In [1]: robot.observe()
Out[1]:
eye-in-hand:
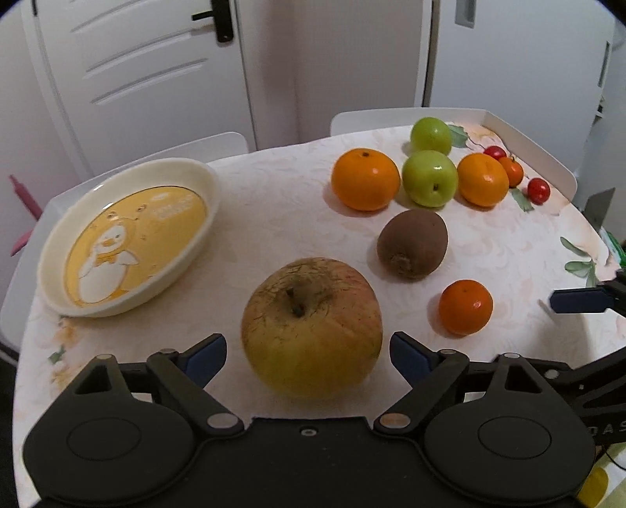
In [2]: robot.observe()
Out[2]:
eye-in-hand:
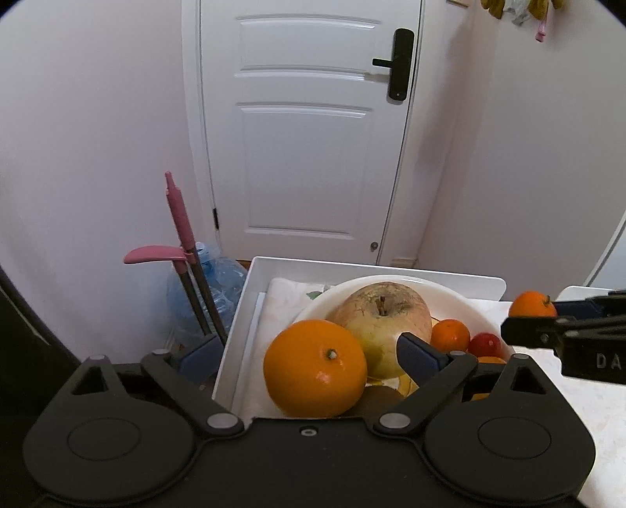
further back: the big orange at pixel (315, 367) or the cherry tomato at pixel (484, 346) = the cherry tomato
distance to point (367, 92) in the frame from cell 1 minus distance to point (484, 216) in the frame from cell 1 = 28.5 cm
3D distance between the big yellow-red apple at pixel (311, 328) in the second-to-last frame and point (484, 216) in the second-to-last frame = 23.0 cm
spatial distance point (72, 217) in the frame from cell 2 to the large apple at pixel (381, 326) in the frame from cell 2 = 64.2 cm
